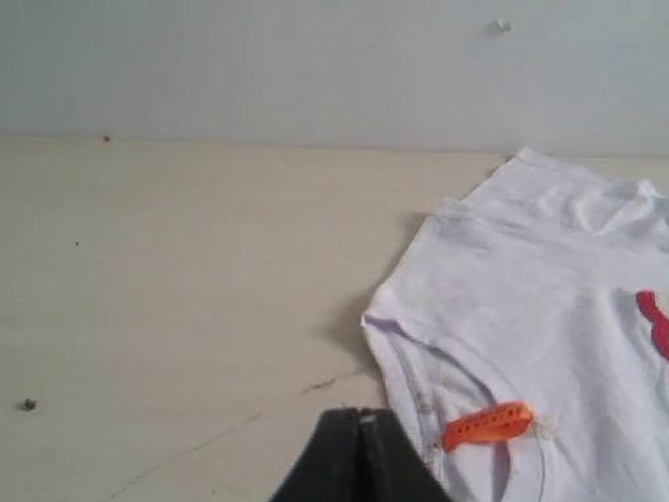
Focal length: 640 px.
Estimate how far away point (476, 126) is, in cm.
65.9
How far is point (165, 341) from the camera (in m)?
0.41
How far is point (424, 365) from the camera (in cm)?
39.8
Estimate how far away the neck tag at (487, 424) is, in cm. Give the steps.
Real size ≈ 4.8 cm
Opposite edges: (444, 432), (533, 417)
Size in pixels = √((533 − 444)² + (432 − 417)²) = 90 px
Distance = focal length × real size ÷ size in pixels = 640 × 4.8 ÷ 90 = 34.1 cm
